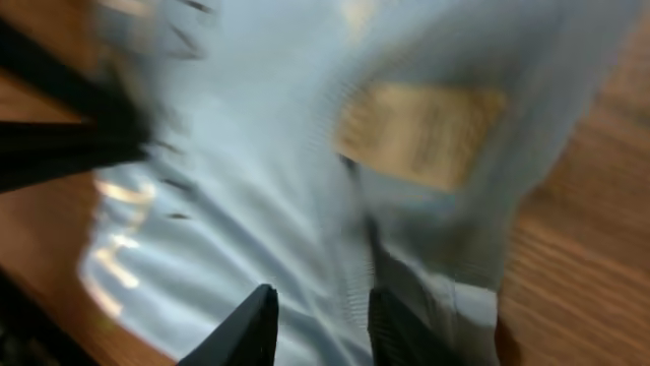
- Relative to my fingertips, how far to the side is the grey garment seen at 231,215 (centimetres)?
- Left: 4.2 cm.
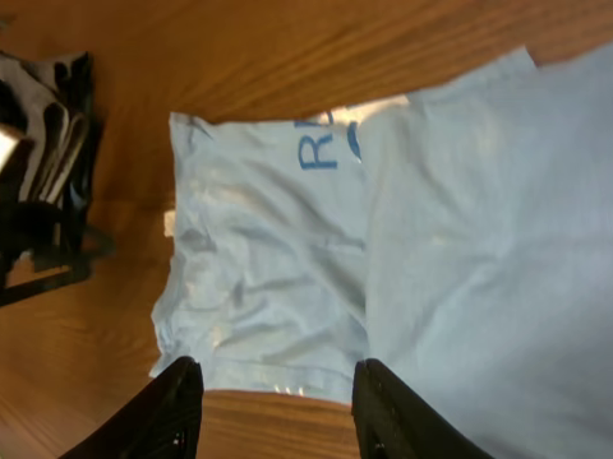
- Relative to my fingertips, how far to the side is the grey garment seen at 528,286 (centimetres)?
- Right: 14.3 cm.
